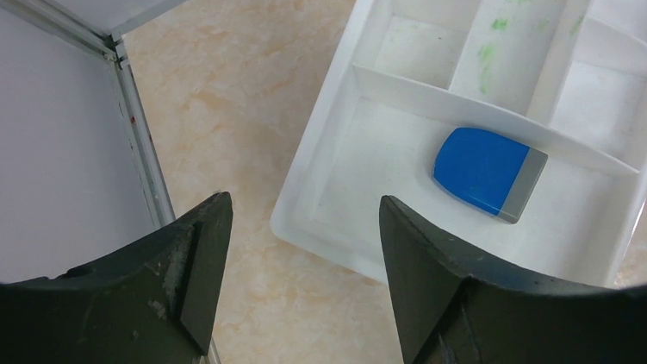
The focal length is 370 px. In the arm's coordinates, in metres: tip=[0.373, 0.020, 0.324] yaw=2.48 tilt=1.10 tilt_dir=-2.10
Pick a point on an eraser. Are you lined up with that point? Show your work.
Eraser: at (488, 167)
Where the gripper would land if lowered straight down: (339, 218)
Gap right in the image ≈ 0.087 m
Gap up in the image ≈ 0.026 m
Image right, in the arm's axes = (cos(yaw), sin(yaw)) = (cos(2.48), sin(2.48)) = (-0.789, 0.614)
Image up, in the arm's axes = (-sin(yaw), cos(yaw)) = (-0.614, -0.789)
Move = gap right * image right + gap up * image up = 0.087 * (-0.789, 0.614) + 0.026 * (-0.614, -0.789) = (-0.085, 0.033) m
New position = tip + move = (0.373, 0.020) + (-0.085, 0.033) = (0.288, 0.053) m
Length of the move = sqrt((-0.085)^2 + 0.033^2) = 0.091 m
Lined up (within 0.02 m)? 0.091 >= 0.02, so no
